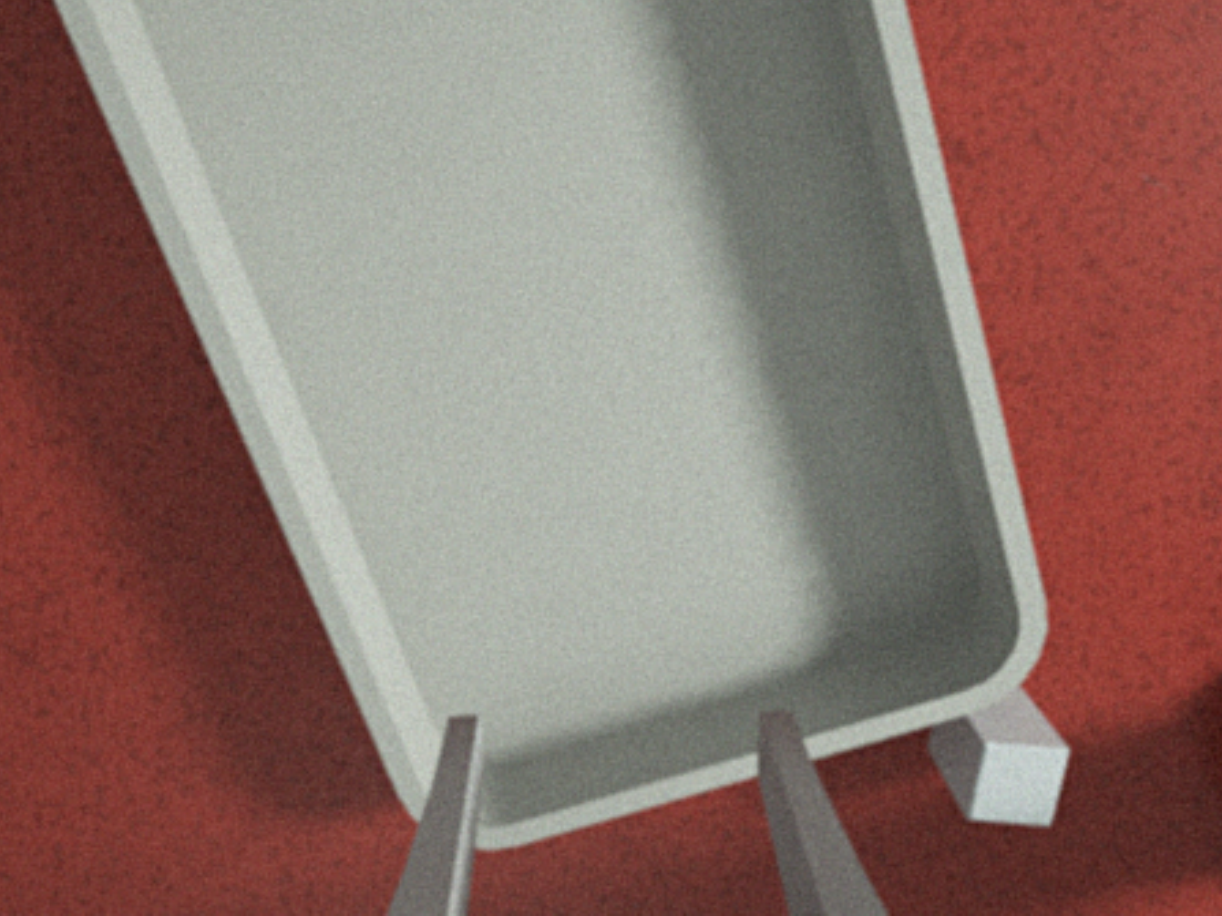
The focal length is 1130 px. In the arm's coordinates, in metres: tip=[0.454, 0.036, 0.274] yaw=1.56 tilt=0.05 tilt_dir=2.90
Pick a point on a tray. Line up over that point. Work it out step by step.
Tray: at (580, 334)
Spot straight below the gripper: (585, 367)
Error right in the picture ≈ -0.002 m
Error up in the picture ≈ 0.010 m
Picture right, in the arm's axes = (cos(yaw), sin(yaw)) = (cos(1.56), sin(1.56)) = (0.011, 1.000)
Picture up, in the arm's axes = (-sin(yaw), cos(yaw)) = (-1.000, 0.011)
Move = error right × picture right + error up × picture up = -0.002 × (0.011, 1.000) + 0.010 × (-1.000, 0.011) = (-0.010, -0.002) m
New position = tip + move = (0.454, 0.036) + (-0.010, -0.002) = (0.444, 0.034) m
Length of the move = √((-0.010)² + (-0.002)²) = 0.010 m
Already lined up (within 0.02 m)? 0.010 < 0.02, so yes
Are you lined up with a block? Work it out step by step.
Block: at (1001, 761)
Spot straight below the gripper: (585, 367)
Error right in the picture ≈ 0.114 m
Error up in the picture ≈ -0.107 m
Picture right, in the arm's axes = (cos(yaw), sin(yaw)) = (cos(1.56), sin(1.56)) = (0.011, 1.000)
Picture up, in the arm's axes = (-sin(yaw), cos(yaw)) = (-1.000, 0.011)
Move = error right × picture right + error up × picture up = 0.114 × (0.011, 1.000) + (-0.107) × (-1.000, 0.011) = (0.108, 0.113) m
New position = tip + move = (0.454, 0.036) + (0.108, 0.113) = (0.562, 0.149) m
Length of the move = √(0.108² + 0.113²) = 0.156 m
Lined up (within 0.02 m)? 0.156 ≥ 0.02, so no
